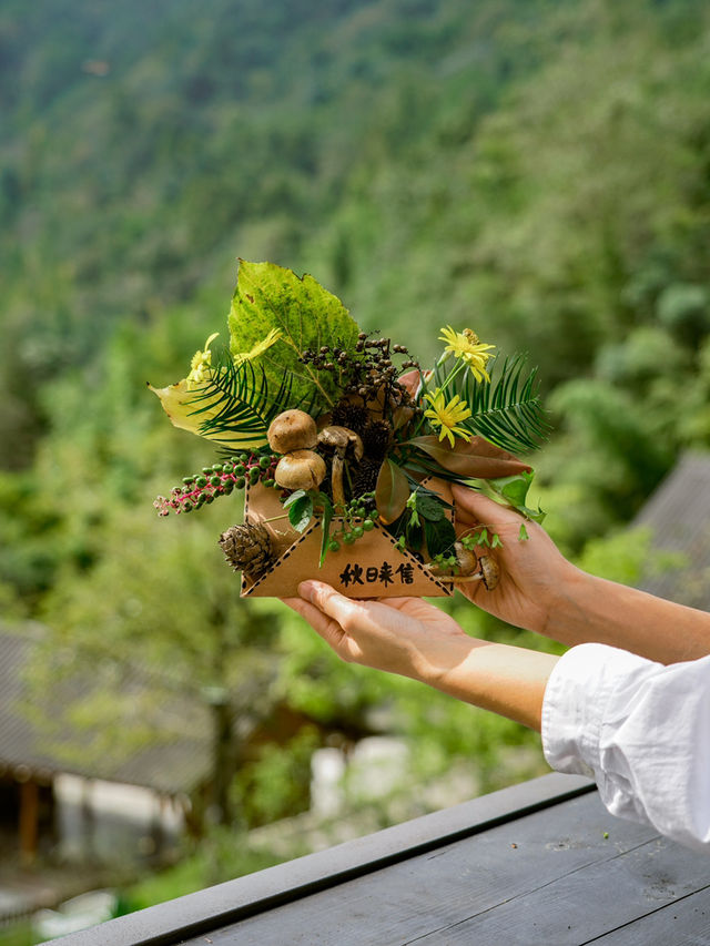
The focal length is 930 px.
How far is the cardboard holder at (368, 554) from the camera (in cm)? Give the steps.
Edge pixels: (241, 576), (452, 586)
Physical span: about 25.7 cm
Span in pixels = sqrt((452 - 241)^2 + (586 - 576)^2) = 211 px
Depth = focal length * physical span / span in pixels = 930 * 25.7 / 211 = 113.3 cm
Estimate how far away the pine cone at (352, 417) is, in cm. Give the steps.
Edge pixels: (333, 408), (367, 422)
Physical span: about 4.6 cm
Span in pixels = sqrt((367 - 333)^2 + (422 - 408)^2) = 37 px
Depth = focal length * physical span / span in pixels = 930 * 4.6 / 37 = 115.6 cm
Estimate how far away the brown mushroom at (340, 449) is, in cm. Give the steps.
Edge pixels: (326, 426), (344, 505)
Physical span: about 9.8 cm
Span in pixels = sqrt((344 - 326)^2 + (505 - 426)^2) = 81 px
Depth = focal length * physical span / span in pixels = 930 * 9.8 / 81 = 112.5 cm
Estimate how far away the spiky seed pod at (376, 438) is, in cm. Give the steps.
Edge pixels: (376, 420), (376, 460)
Physical span: about 5.0 cm
Span in pixels = 460 - 420 = 40 px
Depth = focal length * physical span / span in pixels = 930 * 5.0 / 40 = 116.2 cm
